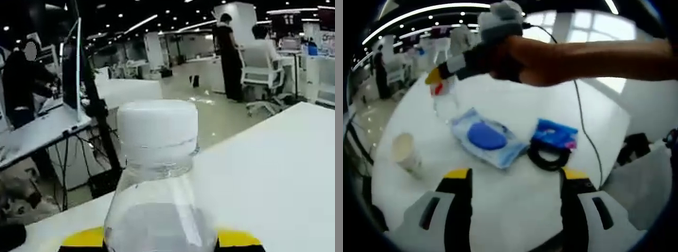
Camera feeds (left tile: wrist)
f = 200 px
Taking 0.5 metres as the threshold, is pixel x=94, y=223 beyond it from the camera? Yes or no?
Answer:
No.
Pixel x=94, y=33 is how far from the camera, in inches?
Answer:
189.9 inches.
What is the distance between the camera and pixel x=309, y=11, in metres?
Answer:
3.675 metres.
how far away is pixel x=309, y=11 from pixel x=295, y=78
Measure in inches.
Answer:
117.2 inches.
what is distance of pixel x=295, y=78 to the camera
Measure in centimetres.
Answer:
278.1 centimetres.
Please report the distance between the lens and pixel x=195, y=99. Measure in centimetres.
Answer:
401.3 centimetres.
